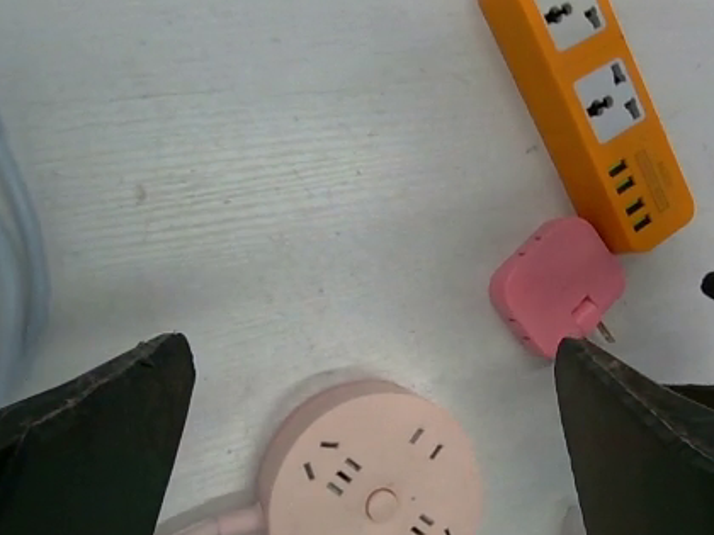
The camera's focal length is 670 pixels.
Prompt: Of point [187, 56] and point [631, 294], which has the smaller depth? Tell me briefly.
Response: Point [187, 56].

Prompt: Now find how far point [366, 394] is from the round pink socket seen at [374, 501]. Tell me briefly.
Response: About 4.7 cm, straight-line.

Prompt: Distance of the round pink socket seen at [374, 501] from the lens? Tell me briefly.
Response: The depth is 29.0 cm.

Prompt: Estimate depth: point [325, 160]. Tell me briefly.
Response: Roughly 31.4 cm.

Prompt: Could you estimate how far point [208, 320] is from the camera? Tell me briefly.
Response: Depth: 29.8 cm.

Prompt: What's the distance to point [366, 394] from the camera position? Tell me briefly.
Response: Estimated at 29.2 cm.

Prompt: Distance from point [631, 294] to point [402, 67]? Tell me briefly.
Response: Around 18.0 cm, point to point.

